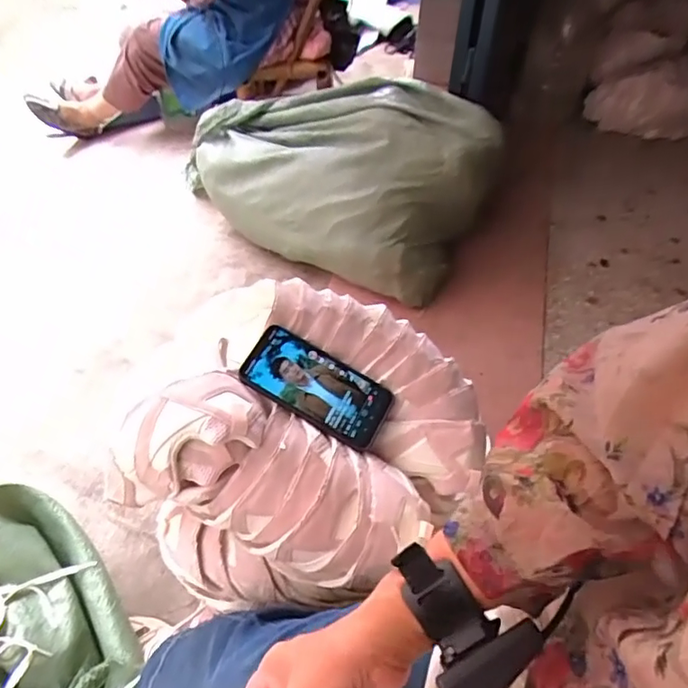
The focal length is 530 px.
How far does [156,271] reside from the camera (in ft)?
4.402

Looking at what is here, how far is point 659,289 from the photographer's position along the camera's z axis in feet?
4.298

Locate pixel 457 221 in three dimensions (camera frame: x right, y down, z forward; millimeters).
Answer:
(265, -288, 1248)

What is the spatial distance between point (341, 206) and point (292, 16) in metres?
0.720

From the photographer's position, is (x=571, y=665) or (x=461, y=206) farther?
(x=461, y=206)

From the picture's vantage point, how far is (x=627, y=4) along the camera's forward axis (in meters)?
1.775

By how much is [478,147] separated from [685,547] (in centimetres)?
103.5

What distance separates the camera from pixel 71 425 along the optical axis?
3.549 ft

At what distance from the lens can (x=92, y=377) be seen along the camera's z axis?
1.148 m

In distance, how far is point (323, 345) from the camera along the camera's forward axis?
0.617 m

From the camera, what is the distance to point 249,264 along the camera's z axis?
1399mm

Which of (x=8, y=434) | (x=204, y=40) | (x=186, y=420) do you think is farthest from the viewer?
(x=204, y=40)

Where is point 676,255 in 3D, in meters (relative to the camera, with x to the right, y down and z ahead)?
(0.856, -0.228, 1.371)

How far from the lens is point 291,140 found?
1.272 metres

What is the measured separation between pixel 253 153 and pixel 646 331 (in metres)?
1.125

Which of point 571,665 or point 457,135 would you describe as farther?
point 457,135

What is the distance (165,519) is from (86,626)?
0.585ft

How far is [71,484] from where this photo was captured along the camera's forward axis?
3.332 ft

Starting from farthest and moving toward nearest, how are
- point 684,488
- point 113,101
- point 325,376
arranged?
point 113,101 > point 325,376 > point 684,488

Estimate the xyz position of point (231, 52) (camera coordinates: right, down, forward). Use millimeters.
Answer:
(-324, -842, 1541)

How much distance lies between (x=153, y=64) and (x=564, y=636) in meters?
1.772

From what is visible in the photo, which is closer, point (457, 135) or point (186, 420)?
point (186, 420)

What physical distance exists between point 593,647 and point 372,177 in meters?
0.949
